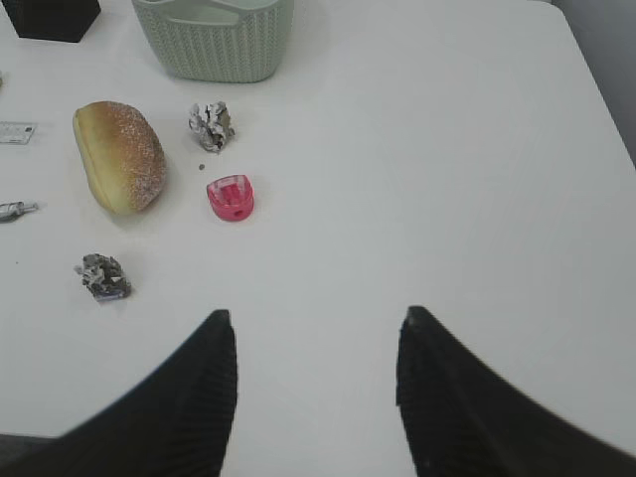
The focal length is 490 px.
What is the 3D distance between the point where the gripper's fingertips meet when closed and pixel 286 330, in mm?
240

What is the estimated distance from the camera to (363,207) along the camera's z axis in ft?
1.394

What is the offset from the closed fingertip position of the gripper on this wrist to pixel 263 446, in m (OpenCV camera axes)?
(-0.034, 0.116, 0.185)

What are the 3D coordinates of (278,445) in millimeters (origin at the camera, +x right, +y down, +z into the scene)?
(-26, 141, 307)

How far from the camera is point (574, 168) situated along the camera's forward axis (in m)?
0.461

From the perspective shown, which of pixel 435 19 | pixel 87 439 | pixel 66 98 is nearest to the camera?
pixel 87 439

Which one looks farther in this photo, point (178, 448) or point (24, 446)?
point (24, 446)

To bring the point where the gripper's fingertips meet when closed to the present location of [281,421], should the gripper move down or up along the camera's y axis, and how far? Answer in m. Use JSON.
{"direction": "down", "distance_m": 0.105}

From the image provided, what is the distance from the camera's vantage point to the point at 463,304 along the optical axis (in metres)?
0.371

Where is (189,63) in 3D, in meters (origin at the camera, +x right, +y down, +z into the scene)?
(-0.132, -0.157, 0.494)

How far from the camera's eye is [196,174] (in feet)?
1.448

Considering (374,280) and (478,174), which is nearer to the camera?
(374,280)

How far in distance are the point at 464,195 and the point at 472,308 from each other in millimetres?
113

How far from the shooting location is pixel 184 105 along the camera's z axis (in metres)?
0.497

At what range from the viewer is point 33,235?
1.298 feet

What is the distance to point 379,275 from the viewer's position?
384 mm

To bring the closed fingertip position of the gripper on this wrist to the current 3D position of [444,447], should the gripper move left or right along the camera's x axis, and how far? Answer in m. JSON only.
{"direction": "right", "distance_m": 0.023}

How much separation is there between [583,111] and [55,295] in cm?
52.0

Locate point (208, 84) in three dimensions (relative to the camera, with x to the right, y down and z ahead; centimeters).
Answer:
(-11.9, -14.2, 51.8)

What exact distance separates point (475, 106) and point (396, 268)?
22.2 centimetres

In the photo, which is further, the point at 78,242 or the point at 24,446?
the point at 78,242

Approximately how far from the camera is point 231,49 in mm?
475

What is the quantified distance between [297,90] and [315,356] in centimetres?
29.2

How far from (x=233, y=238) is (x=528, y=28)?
45.5cm

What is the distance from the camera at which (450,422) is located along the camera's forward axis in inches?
3.21

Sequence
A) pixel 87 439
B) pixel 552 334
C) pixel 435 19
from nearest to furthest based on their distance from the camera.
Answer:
pixel 87 439 → pixel 552 334 → pixel 435 19

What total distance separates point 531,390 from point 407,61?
0.371 metres
